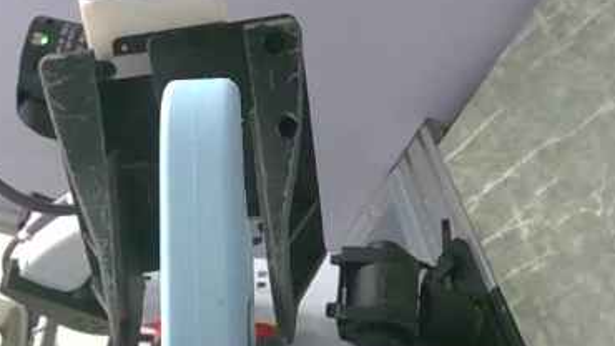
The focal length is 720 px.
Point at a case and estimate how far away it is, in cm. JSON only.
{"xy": [206, 275], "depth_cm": 10.6}
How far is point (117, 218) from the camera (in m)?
0.268
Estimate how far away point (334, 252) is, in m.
1.004
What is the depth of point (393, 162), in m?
0.910
